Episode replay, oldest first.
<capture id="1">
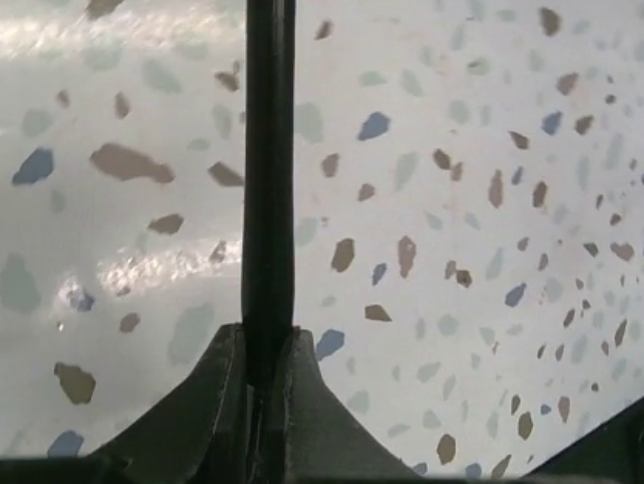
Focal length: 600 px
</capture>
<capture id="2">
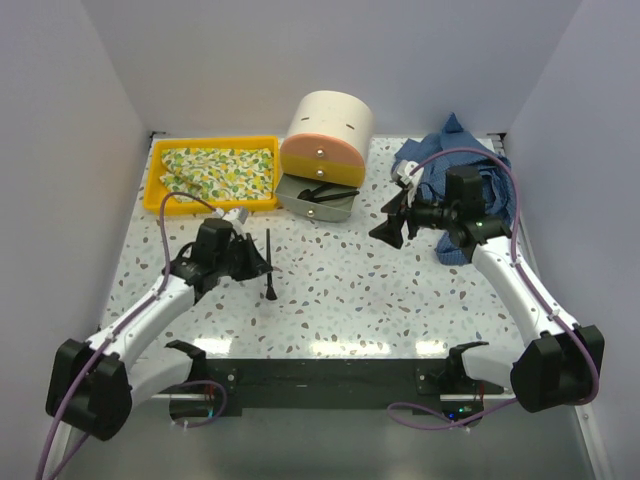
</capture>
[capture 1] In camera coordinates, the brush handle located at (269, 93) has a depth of 11.7 centimetres.
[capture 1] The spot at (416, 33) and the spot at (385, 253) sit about 10.6 centimetres from each other.
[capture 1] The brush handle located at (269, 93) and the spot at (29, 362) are 14.7 centimetres apart.
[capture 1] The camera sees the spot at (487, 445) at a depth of 36.6 centimetres.
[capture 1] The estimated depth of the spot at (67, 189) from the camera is 20.5 centimetres.
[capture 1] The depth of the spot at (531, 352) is 37.8 centimetres.
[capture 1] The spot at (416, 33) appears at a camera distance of 28.7 centimetres.
